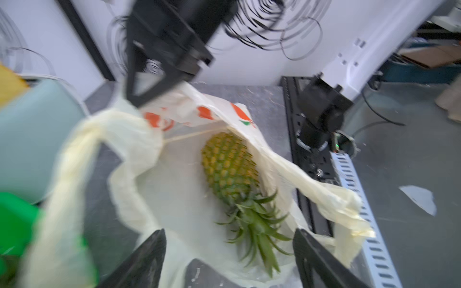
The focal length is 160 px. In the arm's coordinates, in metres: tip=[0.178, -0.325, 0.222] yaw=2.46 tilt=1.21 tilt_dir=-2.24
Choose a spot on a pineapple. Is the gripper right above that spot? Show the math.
Pineapple: at (229, 167)
Spot straight below the gripper: (233, 276)
Gap right in the picture ≈ -0.003 m
Gap up in the picture ≈ 0.135 m
Picture right, in the arm's axes = (cos(yaw), sin(yaw)) = (cos(2.46), sin(2.46)) = (-0.777, 0.630)
Picture up, in the arm's axes = (-sin(yaw), cos(yaw)) = (-0.630, -0.777)
Move = gap right × picture right + gap up × picture up = -0.003 × (-0.777, 0.630) + 0.135 × (-0.630, -0.777) = (-0.083, -0.107) m
Target = tip + move = (0.178, -0.325) + (-0.083, -0.107) = (0.095, -0.432) m
Length of the move = √((-0.083)² + (-0.107)²) = 0.135 m
Lined up (within 0.02 m)? 0.135 ≥ 0.02, so no
